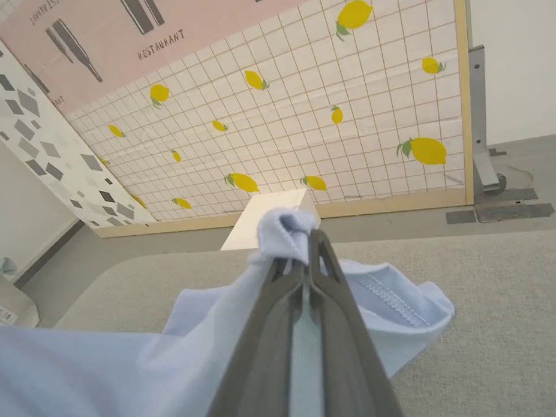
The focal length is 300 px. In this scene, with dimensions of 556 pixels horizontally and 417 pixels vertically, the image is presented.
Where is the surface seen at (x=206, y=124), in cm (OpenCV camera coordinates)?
(-21.7, -25.7, 91.5)

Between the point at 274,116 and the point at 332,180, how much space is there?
25.8cm

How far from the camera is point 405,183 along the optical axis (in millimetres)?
818

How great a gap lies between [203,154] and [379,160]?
568 millimetres

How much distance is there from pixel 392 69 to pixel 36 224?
2.062 m

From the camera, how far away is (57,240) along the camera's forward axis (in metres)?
1.862

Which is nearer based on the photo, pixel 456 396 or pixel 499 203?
pixel 456 396

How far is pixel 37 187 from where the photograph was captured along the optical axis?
5.844 feet

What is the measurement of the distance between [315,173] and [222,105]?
1.101 feet

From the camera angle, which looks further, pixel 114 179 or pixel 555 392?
pixel 114 179

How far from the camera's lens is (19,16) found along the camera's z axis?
33.76 inches

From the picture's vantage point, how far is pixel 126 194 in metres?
1.311

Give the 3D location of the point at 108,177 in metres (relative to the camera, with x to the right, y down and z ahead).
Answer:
(-0.701, -0.130, 1.263)

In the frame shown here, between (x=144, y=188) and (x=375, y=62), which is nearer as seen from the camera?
(x=375, y=62)

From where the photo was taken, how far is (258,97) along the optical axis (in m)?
0.797

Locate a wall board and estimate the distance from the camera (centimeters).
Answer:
(295, 115), 79.5 centimeters

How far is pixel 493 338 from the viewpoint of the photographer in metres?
0.230

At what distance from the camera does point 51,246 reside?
6.019ft
